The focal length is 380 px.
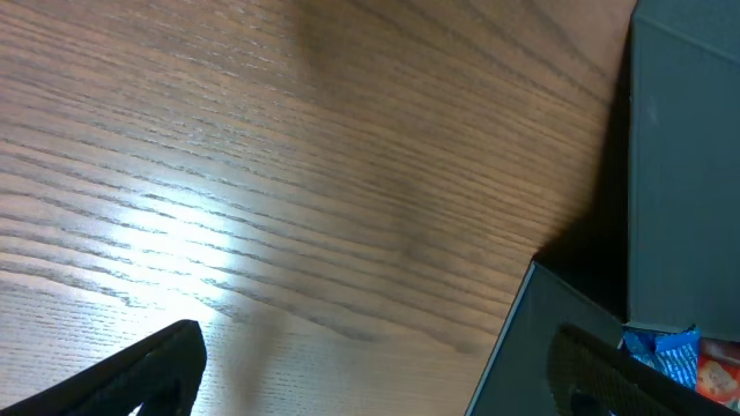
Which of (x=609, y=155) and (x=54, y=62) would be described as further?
(x=609, y=155)

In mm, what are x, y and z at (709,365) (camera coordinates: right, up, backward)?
(228, -107, -252)

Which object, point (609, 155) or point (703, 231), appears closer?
point (703, 231)

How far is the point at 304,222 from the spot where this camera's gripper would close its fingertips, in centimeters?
13.6

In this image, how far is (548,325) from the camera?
0.242m

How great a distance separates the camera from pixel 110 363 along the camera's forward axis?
0.069 m

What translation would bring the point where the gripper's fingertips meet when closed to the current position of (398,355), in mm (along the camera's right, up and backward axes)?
(19, -72, -175)

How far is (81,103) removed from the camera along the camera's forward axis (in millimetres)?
179

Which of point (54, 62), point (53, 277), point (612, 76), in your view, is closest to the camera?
point (54, 62)

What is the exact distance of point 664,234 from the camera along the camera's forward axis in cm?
20.4

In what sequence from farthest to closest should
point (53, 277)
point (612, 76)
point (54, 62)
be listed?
point (612, 76) > point (53, 277) > point (54, 62)

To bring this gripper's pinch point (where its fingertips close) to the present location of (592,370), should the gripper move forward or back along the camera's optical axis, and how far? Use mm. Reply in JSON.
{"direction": "back", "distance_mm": 19}

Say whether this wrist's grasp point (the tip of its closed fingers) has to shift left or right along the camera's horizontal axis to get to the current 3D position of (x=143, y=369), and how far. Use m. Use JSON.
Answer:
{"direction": "left", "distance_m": 0.043}

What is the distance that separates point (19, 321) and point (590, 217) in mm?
361

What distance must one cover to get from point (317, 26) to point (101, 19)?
0.324 ft

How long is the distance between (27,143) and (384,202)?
18.4 cm

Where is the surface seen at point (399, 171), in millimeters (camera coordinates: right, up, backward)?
(16, 22, -225)

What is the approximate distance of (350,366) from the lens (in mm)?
265

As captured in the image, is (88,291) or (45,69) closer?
(45,69)

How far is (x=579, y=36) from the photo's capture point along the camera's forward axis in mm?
222

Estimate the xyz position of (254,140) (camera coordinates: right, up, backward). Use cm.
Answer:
(-6.3, 3.7, -20.2)

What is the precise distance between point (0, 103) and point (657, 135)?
0.340 metres

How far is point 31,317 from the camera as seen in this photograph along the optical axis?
0.677 feet

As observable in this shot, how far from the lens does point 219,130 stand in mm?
196

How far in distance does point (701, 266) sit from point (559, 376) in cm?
18.5

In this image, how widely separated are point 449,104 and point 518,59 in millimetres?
49

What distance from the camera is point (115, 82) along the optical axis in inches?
7.06
